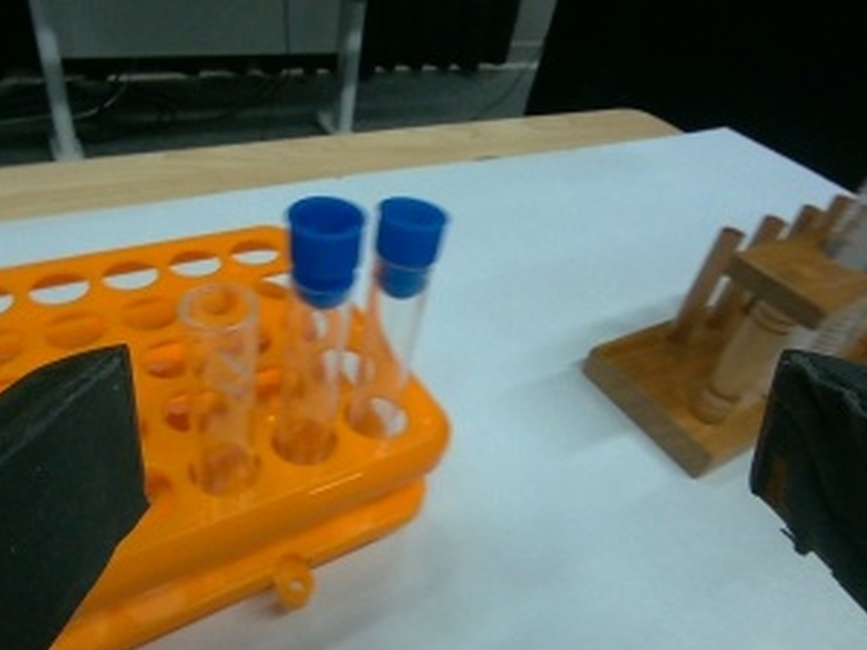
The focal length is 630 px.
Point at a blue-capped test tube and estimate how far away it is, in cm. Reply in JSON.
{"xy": [411, 218], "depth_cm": 14.3}
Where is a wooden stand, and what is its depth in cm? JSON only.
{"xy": [683, 371], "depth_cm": 27.4}
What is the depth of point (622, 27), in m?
1.224
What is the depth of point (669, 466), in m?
0.251
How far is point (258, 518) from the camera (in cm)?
15.6
